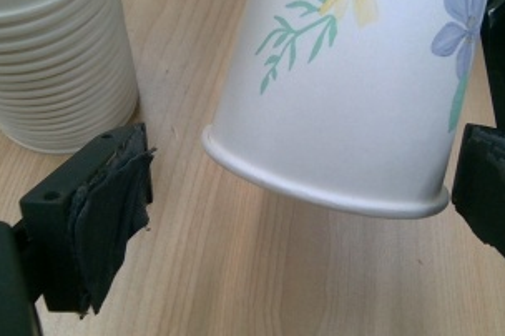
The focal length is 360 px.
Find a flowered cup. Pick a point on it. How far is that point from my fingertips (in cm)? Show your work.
Where the fingertips would meet: at (296, 160), depth ≈ 11.4 cm
Flowered cup: at (333, 127), depth ≈ 8.6 cm
Forward = object depth - fingertip depth = 8.6 - 11.4 = -2.8 cm
Right of the fingertips ≈ 0.6 cm
Down from the fingertips ≈ -1.0 cm
Distance = √(forward² + right² + down²) = √((-2.8)² + 0.6² + (-1.0)²) = 3.0 cm
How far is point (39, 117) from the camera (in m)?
0.150
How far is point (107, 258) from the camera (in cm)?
7.6
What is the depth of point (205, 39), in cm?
23.0
